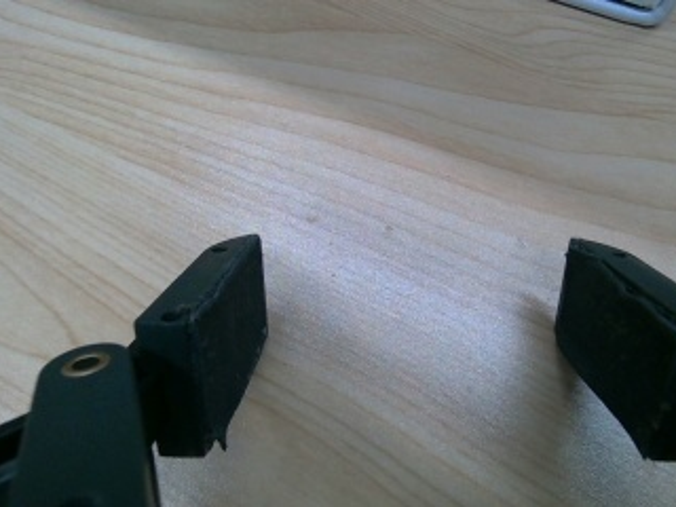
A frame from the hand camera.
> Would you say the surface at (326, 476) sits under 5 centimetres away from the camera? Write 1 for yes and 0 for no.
0
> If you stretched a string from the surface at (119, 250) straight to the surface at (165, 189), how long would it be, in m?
Around 0.020 metres
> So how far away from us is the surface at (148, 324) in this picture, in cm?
Around 6.6 centimetres
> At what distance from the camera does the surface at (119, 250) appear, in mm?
Around 119 millimetres
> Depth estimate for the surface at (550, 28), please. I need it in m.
Around 0.151 metres
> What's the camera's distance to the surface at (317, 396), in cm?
Around 9.8 centimetres
